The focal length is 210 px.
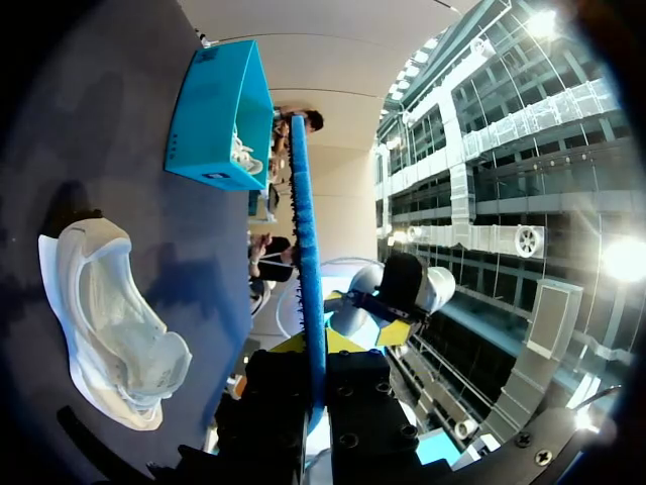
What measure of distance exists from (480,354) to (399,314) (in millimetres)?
5374

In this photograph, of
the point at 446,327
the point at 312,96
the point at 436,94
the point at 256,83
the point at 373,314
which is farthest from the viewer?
the point at 446,327

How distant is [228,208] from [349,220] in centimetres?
194.2

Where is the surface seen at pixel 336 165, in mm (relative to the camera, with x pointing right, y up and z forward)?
(197, 1047, 2569)

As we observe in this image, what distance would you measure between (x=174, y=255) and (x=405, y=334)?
42.6 centimetres

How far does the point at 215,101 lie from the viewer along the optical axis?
281mm

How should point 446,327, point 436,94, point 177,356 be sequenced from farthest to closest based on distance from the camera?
point 446,327, point 436,94, point 177,356

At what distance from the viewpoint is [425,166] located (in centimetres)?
484.6

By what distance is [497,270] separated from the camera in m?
3.55

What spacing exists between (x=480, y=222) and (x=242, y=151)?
527.0cm

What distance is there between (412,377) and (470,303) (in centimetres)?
293.8

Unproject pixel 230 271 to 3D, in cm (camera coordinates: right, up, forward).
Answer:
(-33.2, -8.6, 73.3)

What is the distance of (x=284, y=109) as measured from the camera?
2067 millimetres

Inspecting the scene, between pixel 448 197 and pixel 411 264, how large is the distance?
5.63 meters

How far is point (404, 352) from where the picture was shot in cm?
584.7

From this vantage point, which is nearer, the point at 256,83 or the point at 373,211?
the point at 256,83

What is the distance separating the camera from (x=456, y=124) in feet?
11.35

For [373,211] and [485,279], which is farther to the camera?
[485,279]

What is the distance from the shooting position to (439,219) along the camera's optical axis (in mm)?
5076

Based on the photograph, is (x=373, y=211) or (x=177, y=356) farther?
(x=373, y=211)

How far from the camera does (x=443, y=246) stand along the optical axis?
4.71m

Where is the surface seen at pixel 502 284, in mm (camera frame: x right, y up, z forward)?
(3989, -807, 3398)

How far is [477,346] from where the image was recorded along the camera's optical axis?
3.63m
